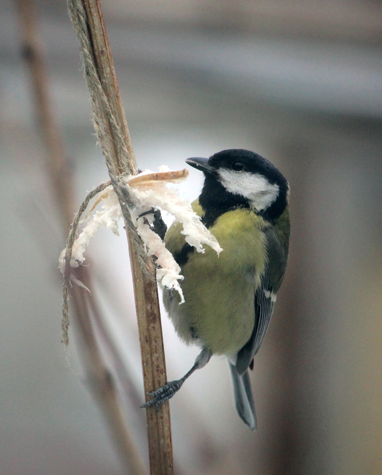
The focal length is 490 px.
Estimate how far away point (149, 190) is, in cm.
14.0
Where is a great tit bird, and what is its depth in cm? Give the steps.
Position in the image: (237, 268)
Edge pixels: (239, 415), (248, 151)
Size in pixels = √((248 − 239)² + (415 − 151)²) = 264 px
Real size ≈ 11.6 cm
Depth = focal length × real size ÷ size in pixels = 490 × 11.6 ÷ 264 = 21.5 cm
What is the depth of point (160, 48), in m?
0.264
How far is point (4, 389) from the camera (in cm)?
20.6
